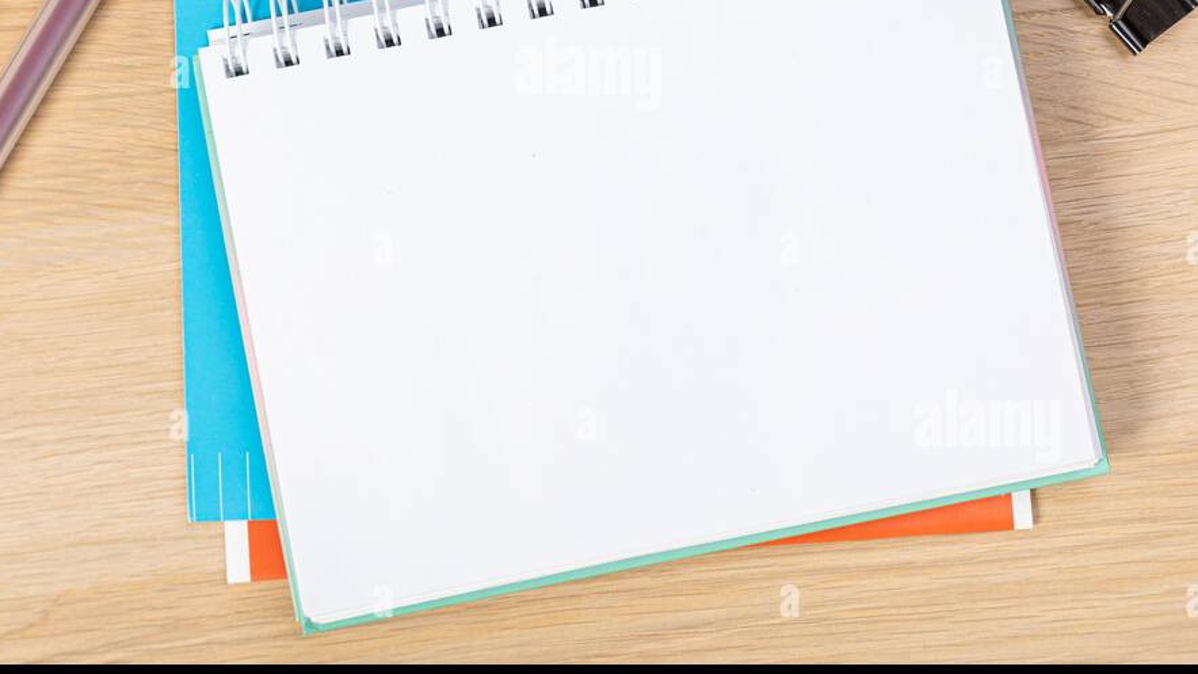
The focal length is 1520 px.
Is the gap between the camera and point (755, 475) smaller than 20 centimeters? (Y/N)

N.

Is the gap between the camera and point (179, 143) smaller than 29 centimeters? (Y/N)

N.

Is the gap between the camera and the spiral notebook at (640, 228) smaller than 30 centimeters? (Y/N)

N.

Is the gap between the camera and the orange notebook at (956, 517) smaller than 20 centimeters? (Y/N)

N.

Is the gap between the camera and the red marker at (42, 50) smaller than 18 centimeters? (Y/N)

N.

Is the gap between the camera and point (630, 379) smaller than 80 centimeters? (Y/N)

Y.

